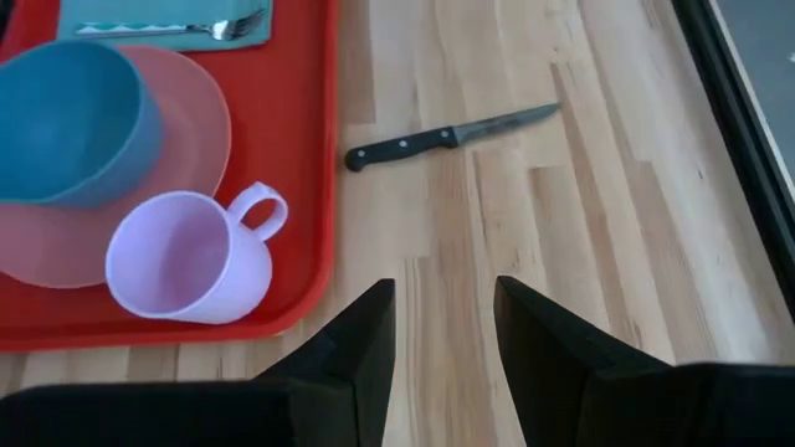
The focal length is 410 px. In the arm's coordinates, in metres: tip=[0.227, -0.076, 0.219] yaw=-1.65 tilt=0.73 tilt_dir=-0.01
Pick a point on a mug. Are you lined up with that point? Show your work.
Mug: pixel (189, 267)
Going straight down, the gripper lands at: (435, 353)
Error right in the image ≈ -0.199 m
Error up in the image ≈ 0.064 m
Image right, in the arm's axes = (cos(yaw), sin(yaw)) = (cos(-1.65), sin(-1.65)) = (-0.079, -0.997)
Image up, in the arm's axes = (-sin(yaw), cos(yaw)) = (0.997, -0.079)
Move = error right · image right + error up · image up = -0.199 · (-0.079, -0.997) + 0.064 · (0.997, -0.079) = (0.080, 0.193) m
New position = tip + move = (0.227, -0.076) + (0.080, 0.193) = (0.307, 0.117) m
Distance to move = √(0.080² + 0.193²) = 0.209 m
Lined up (within 0.02 m)? 0.209 ≥ 0.02, so no
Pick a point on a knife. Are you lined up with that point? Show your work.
Knife: pixel (451, 137)
Going straight down, the gripper lands at: (435, 353)
Error right in the image ≈ 0.018 m
Error up in the image ≈ 0.190 m
Image right, in the arm's axes = (cos(yaw), sin(yaw)) = (cos(-1.65), sin(-1.65)) = (-0.079, -0.997)
Image up, in the arm's axes = (-sin(yaw), cos(yaw)) = (0.997, -0.079)
Move = error right · image right + error up · image up = 0.018 · (-0.079, -0.997) + 0.190 · (0.997, -0.079) = (0.188, -0.033) m
New position = tip + move = (0.227, -0.076) + (0.188, -0.033) = (0.415, -0.109) m
Distance to move = √(0.188² + (-0.033)²) = 0.191 m
Lined up (within 0.02 m)? 0.191 ≥ 0.02, so no
